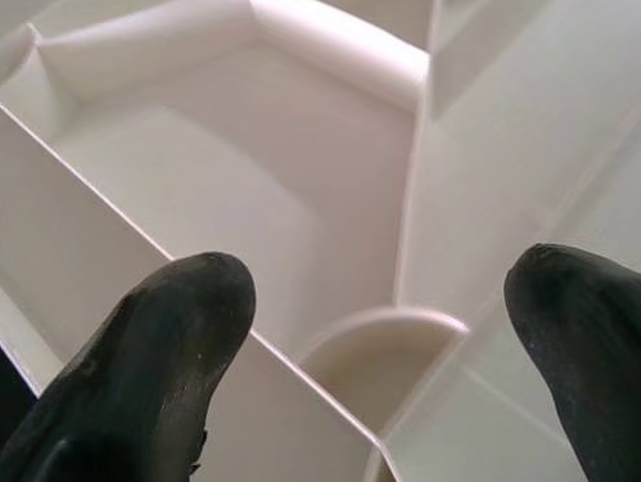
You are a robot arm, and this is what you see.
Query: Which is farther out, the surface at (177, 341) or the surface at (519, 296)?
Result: The surface at (519, 296)
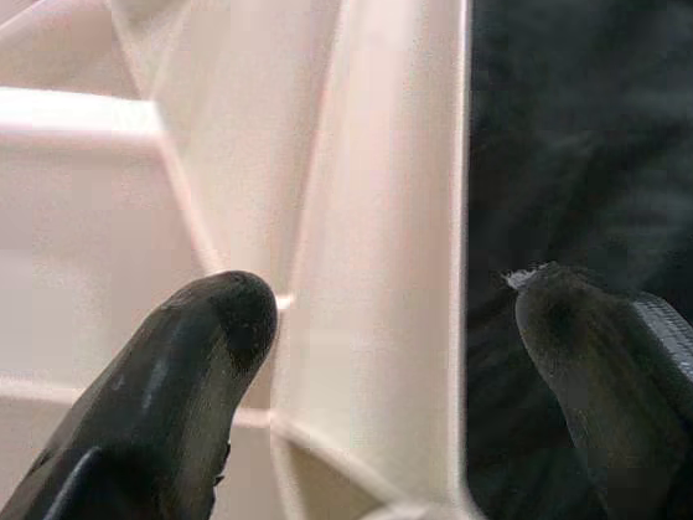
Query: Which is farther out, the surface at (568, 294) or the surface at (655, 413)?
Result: The surface at (568, 294)
